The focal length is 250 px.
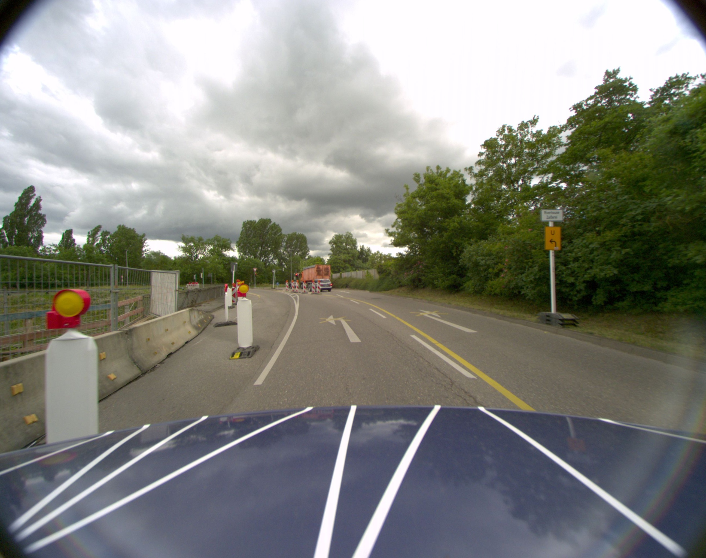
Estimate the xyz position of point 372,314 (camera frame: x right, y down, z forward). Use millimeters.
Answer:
(863, 1530, 11796)

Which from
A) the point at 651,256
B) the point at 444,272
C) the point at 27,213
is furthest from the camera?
the point at 27,213

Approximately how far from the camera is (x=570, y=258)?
804cm

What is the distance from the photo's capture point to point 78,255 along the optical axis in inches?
1978

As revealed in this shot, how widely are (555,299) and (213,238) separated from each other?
295 feet

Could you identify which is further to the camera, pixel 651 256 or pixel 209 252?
pixel 209 252

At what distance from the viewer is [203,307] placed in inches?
589

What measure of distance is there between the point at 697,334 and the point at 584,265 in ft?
7.49

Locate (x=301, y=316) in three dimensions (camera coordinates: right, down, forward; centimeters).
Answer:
(-253, 164, 1182)

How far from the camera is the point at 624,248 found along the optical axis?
6.91m

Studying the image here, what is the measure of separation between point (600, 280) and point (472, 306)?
6537mm

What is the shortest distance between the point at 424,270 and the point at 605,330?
40.2 ft

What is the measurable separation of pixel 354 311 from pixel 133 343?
9.55 metres

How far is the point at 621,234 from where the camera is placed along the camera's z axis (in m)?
6.14

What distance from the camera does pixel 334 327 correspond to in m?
8.69

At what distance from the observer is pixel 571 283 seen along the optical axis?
7333mm

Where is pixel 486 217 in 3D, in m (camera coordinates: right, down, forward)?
(7.91, -3.86, 14.87)

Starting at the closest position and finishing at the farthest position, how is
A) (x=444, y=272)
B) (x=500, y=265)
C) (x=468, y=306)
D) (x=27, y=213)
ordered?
(x=500, y=265) → (x=468, y=306) → (x=444, y=272) → (x=27, y=213)

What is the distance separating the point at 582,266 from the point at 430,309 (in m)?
6.31

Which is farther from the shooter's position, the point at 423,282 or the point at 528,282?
the point at 423,282

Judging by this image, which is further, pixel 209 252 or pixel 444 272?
pixel 209 252

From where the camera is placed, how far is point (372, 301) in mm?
18098

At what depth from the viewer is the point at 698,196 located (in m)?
4.53
